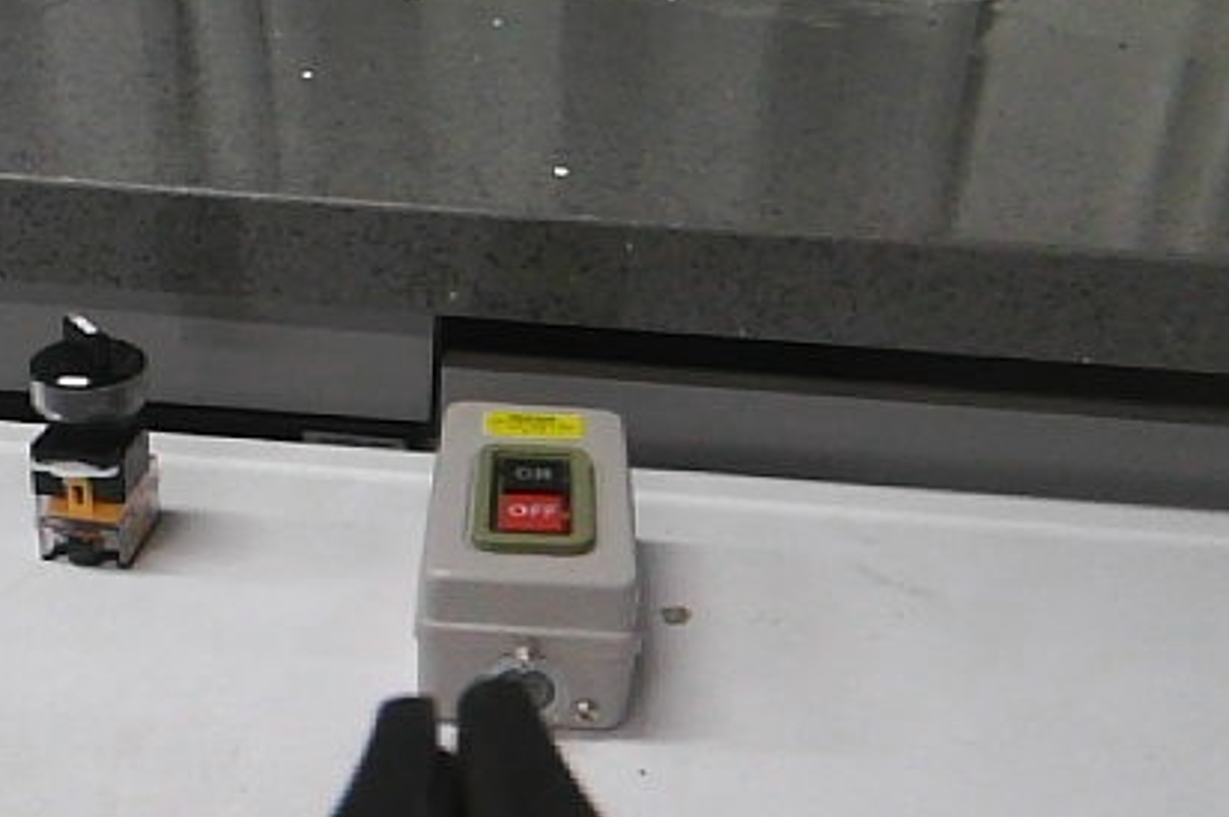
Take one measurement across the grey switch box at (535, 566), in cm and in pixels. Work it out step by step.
Real size ≈ 5.8 cm
Edge pixels: (421, 559), (644, 574)
Apparent size = √((644 - 421)² + (574 - 559)²) = 224 px
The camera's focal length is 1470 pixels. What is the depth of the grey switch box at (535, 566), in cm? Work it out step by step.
Distance from the camera = focal length × real size / apparent size = 1470 × 5.8 / 224 = 38.1 cm
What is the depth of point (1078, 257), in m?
0.48
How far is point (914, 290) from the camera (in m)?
0.48
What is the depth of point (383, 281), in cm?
50.2
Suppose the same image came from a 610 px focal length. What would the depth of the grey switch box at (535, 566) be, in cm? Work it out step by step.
Distance from the camera = focal length × real size / apparent size = 610 × 5.8 / 224 = 15.8 cm
